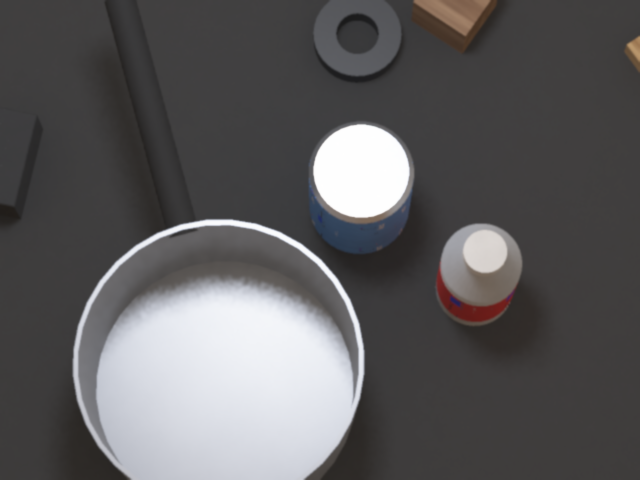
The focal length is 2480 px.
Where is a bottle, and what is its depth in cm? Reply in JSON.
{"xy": [478, 274], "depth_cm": 171.5}
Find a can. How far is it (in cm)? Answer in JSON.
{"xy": [360, 187], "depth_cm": 173.9}
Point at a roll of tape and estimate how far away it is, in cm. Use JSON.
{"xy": [346, 60], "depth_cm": 185.3}
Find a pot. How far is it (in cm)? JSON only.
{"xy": [212, 332], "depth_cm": 182.5}
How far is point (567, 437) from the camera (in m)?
1.812
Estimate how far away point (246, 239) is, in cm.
176.3
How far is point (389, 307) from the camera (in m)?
1.832
